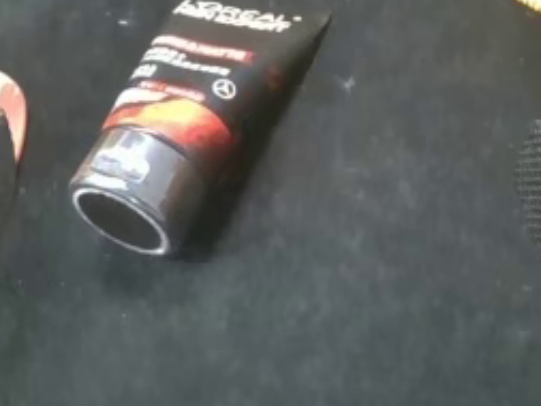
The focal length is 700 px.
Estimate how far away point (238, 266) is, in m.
0.275
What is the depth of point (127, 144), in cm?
25.7
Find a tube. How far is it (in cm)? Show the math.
Position in the image: (229, 52)
Edge pixels: (132, 73), (241, 140)
Apparent span = sqrt((241 - 132)**2 + (140 - 73)**2) = 128 px
Real span ~ 5.3 cm
Distance from the camera = focal length * real span / apparent span = 700 * 5.3 / 128 = 29.0 cm
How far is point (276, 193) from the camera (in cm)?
28.2
